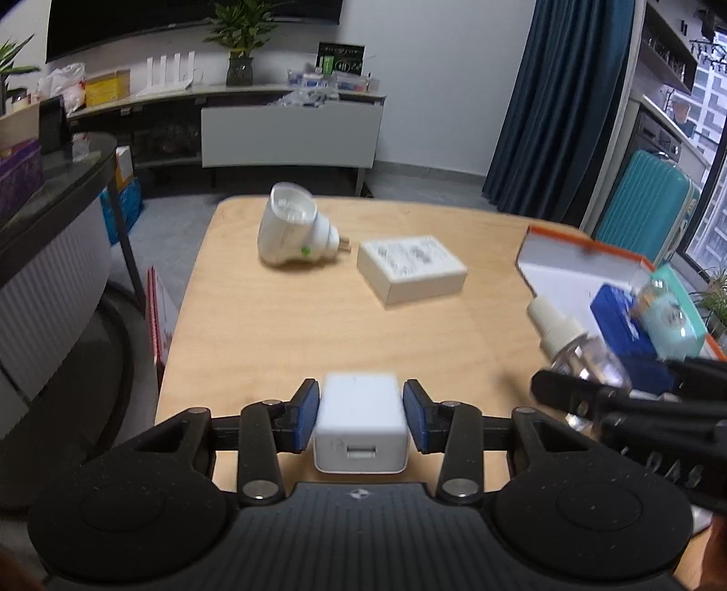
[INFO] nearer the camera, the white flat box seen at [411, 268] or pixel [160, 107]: white flat box seen at [411, 268]
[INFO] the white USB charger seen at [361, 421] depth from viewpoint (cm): 11.6
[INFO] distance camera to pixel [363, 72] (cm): 116.7
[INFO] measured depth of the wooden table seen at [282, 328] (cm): 21.4
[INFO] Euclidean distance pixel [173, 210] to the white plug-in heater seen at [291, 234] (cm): 104.4
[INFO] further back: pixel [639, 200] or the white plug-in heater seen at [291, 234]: pixel [639, 200]
